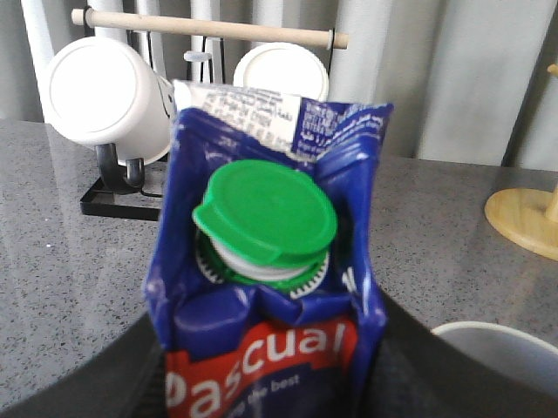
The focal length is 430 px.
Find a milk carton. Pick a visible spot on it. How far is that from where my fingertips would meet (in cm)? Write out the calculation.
Where the fingertips would meet: pixel (277, 313), depth ≈ 11.6 cm
Milk carton: pixel (271, 288), depth ≈ 8.9 cm
Forward = object depth - fingertip depth = 8.9 - 11.6 = -2.7 cm
Right of the fingertips ≈ -0.1 cm
Down from the fingertips ≈ -1.3 cm
Straight-line distance = √(forward² + right² + down²) = √((-2.7)² + (-0.1)² + (-1.3)²) = 3.0 cm
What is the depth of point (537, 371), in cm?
18.8
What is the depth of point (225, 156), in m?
0.11
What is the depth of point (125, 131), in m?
0.33
